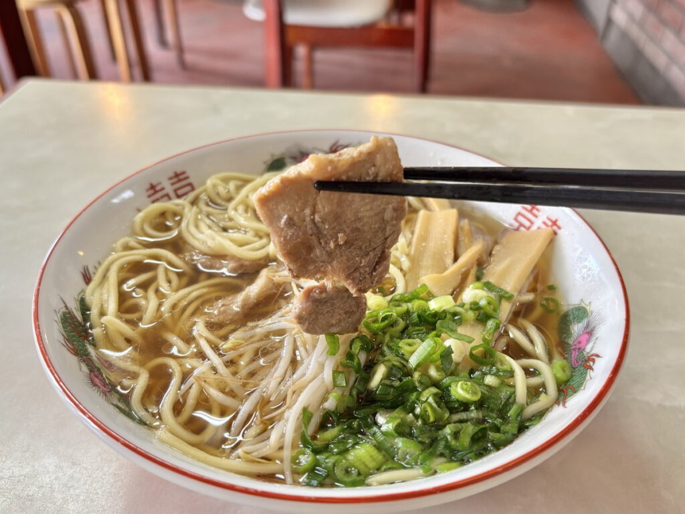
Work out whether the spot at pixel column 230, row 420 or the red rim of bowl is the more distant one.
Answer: the spot at pixel column 230, row 420
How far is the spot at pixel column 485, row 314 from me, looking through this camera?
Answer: about 327 mm
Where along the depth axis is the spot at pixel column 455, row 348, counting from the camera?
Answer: about 311 mm
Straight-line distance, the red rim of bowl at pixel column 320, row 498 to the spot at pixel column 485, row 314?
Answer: about 117 mm
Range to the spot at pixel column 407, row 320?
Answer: about 325 mm
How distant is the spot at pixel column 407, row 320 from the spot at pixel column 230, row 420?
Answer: about 80 mm
